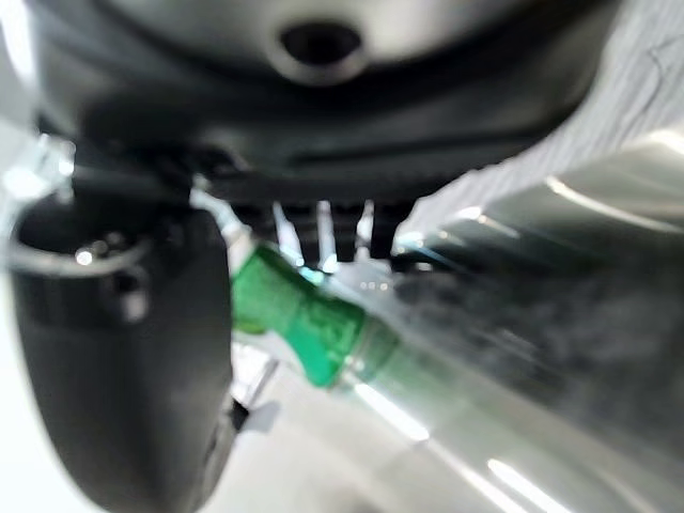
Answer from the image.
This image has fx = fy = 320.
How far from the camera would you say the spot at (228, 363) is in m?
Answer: Its depth is about 0.087 meters.
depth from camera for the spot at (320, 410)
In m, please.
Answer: 0.231 meters from the camera.
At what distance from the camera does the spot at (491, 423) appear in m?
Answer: I'd say 0.126 meters.
